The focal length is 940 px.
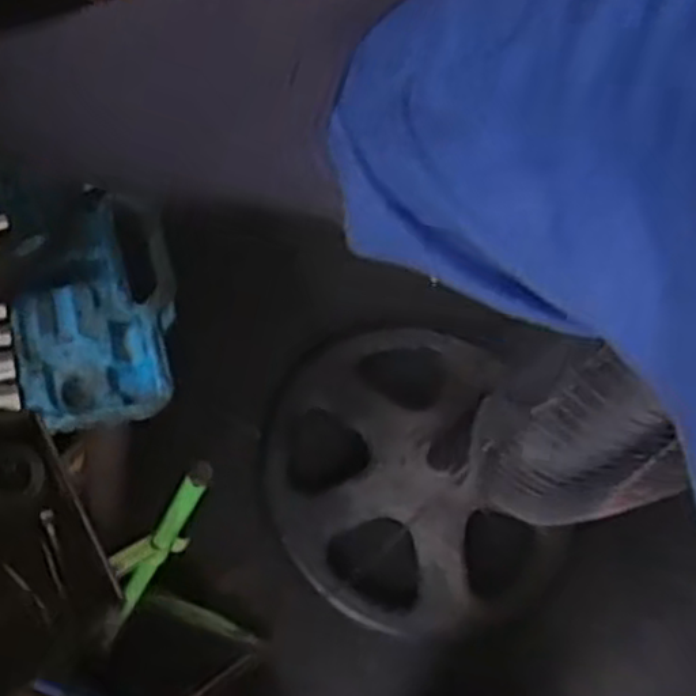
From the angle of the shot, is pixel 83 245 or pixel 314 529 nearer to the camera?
pixel 83 245

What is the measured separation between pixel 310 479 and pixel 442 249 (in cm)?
111.1

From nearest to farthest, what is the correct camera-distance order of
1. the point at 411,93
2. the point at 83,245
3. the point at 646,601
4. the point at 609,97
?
the point at 609,97, the point at 411,93, the point at 83,245, the point at 646,601

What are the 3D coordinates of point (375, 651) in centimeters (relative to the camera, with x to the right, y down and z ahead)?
(3.4, 42.0, 134.0)

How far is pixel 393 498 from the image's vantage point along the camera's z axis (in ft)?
4.502

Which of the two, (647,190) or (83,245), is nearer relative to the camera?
(647,190)

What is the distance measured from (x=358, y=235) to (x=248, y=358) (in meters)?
1.063

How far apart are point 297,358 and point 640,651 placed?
615mm

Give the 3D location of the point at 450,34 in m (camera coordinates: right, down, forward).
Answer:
(0.030, -0.094, 0.290)

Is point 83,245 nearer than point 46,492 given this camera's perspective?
No

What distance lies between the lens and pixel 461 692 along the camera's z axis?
4.400 ft

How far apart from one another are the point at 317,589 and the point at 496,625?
0.832ft

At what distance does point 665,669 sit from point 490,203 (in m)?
1.229

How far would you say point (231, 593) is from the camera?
4.244 ft

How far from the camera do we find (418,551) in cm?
137.5

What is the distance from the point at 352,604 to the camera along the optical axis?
1.345 metres

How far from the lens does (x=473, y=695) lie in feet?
4.419

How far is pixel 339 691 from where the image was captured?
51.44 inches

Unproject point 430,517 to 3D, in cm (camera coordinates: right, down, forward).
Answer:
(11.1, 24.0, 138.1)

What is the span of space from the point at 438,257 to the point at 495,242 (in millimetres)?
33

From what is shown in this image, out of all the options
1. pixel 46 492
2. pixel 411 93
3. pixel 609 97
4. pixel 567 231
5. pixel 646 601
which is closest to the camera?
pixel 609 97

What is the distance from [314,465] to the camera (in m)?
1.435

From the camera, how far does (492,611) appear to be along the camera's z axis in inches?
54.33
